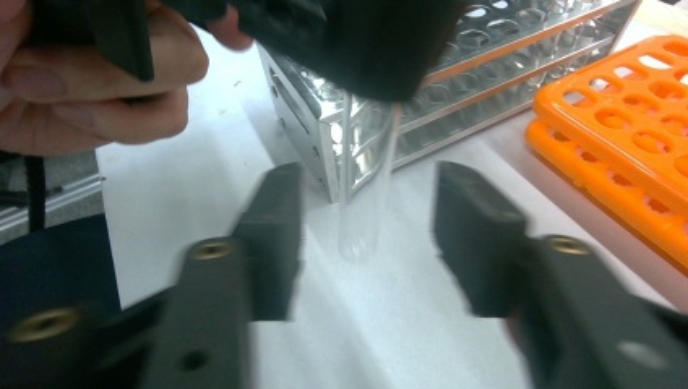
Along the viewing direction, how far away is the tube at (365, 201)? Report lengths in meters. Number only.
0.227
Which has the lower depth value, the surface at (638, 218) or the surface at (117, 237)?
surface at (638, 218)
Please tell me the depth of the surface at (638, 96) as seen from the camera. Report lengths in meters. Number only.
0.206
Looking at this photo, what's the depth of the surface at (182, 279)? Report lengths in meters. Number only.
0.065
